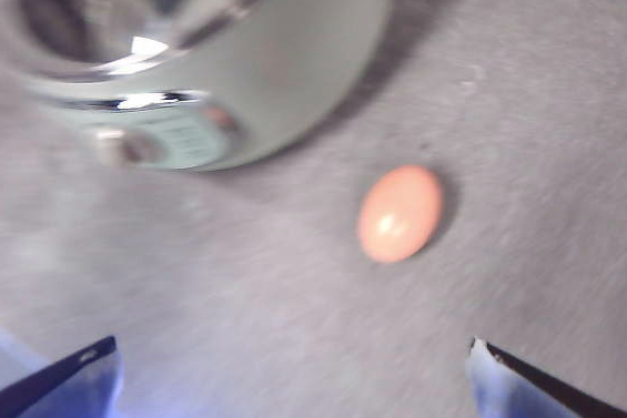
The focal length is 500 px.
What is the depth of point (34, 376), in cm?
8.3
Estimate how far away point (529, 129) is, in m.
0.31
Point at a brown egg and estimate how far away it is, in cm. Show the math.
Location: (402, 207)
Edges: (370, 257), (428, 170)
Size in pixels = sqrt((428 - 370)**2 + (257 - 170)**2) = 105 px
Actual size ~ 6.1 cm
Distance from the camera = focal length * actual size / size in pixels = 500 * 6.1 / 105 = 29.0 cm
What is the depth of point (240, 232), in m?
0.35
